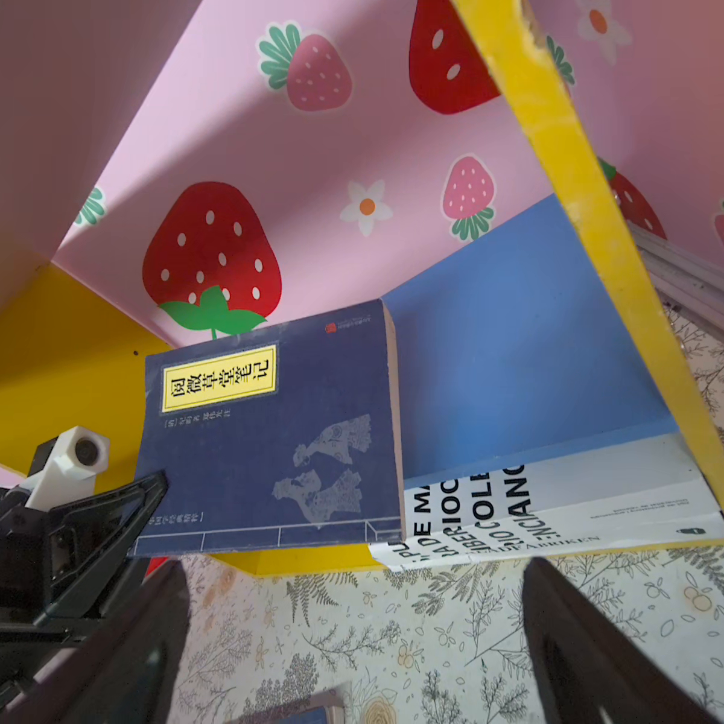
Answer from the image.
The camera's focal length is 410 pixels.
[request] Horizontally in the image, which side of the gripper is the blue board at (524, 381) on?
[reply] right
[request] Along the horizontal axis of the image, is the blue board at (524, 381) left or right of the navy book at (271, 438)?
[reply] right
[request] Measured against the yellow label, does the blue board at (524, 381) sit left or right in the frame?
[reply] right
